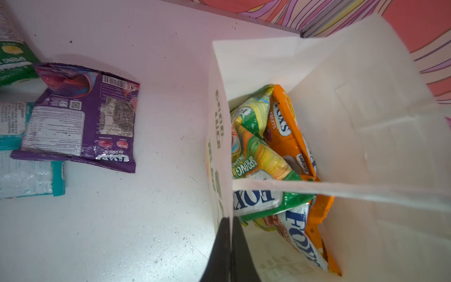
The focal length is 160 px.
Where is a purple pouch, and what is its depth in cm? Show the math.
Location: (82, 120)
Opposite edges: (73, 161), (84, 67)
Size in pixels = √((84 − 73)² + (161 − 67)²) = 95 px
Real size ≈ 13.5 cm
Distance = focal length × real size / size in pixels = 160 × 13.5 / 95 = 22.7 cm
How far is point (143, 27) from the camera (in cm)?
33.1
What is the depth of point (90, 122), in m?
0.233
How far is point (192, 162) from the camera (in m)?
0.333
